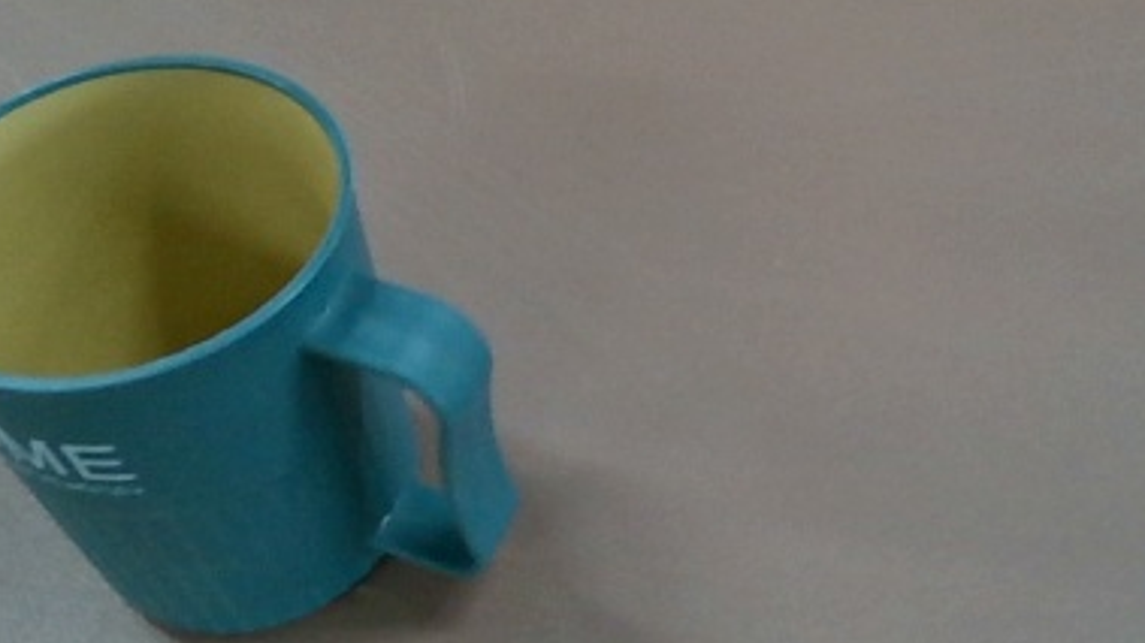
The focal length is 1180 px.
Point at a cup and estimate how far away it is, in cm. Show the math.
Pixel: (128, 264)
Opposite edges: (22, 94), (357, 582)
Apparent span = sqrt((357 - 22)^2 + (582 - 94)^2) = 592 px
Real span: about 12.1 cm
Distance = focal length * real span / apparent span = 1180 * 12.1 / 592 = 24.1 cm
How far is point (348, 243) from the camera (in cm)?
20.8
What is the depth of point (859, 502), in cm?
27.4
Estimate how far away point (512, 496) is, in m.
0.247
